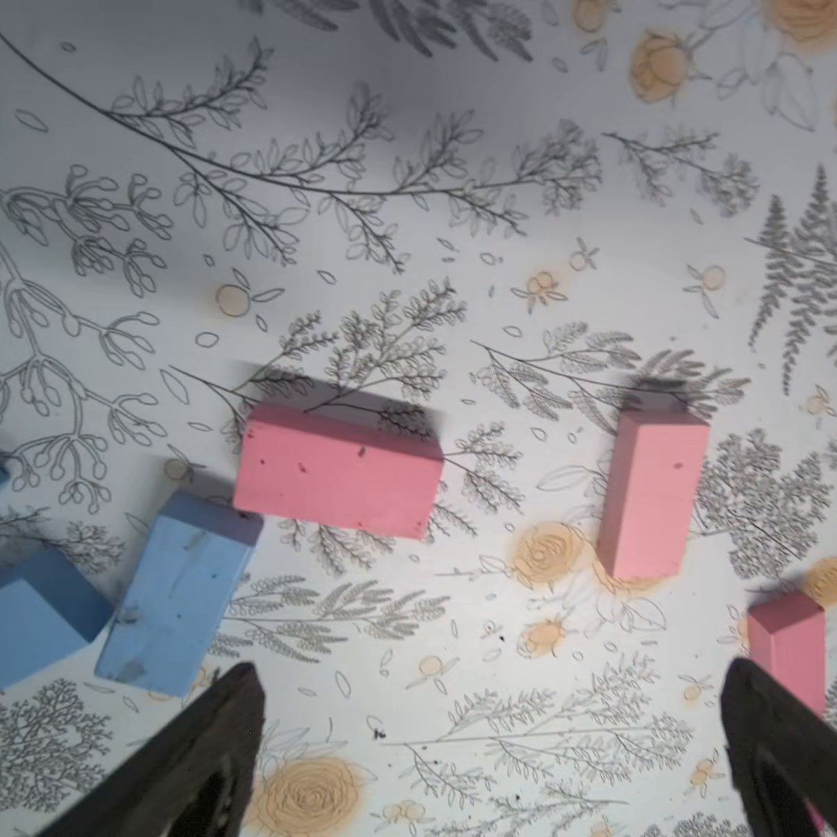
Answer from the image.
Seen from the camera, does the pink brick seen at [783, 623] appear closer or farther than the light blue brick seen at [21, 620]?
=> farther
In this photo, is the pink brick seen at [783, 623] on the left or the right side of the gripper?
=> right
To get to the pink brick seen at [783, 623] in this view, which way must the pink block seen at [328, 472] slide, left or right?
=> right
